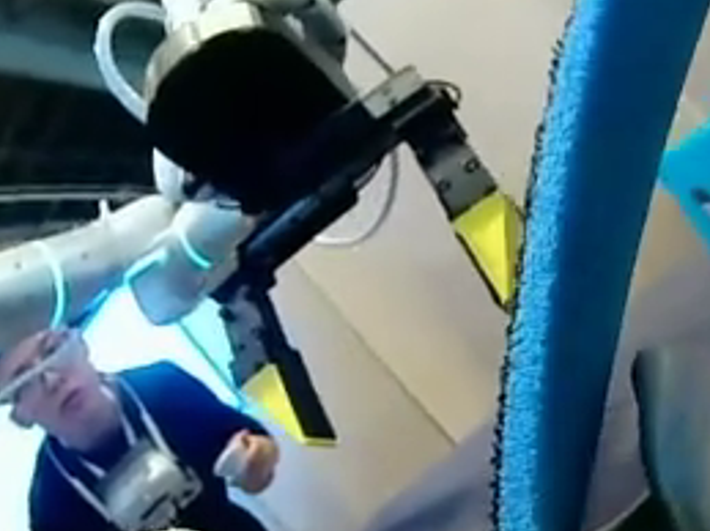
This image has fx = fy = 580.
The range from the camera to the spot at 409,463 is 201.3 centimeters.
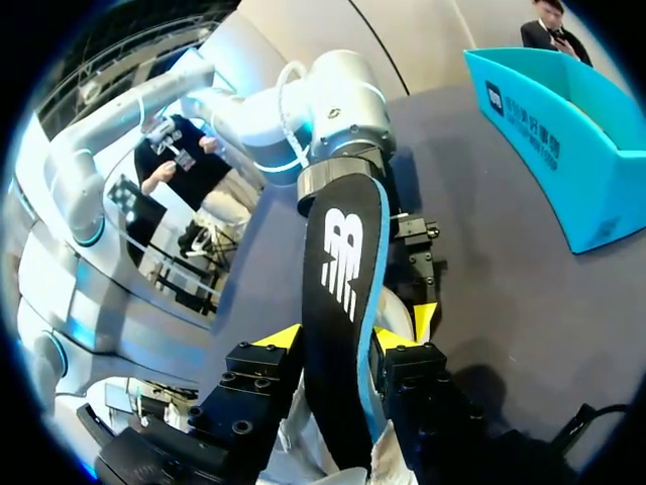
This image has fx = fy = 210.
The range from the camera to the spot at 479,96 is 26.6 centimeters.
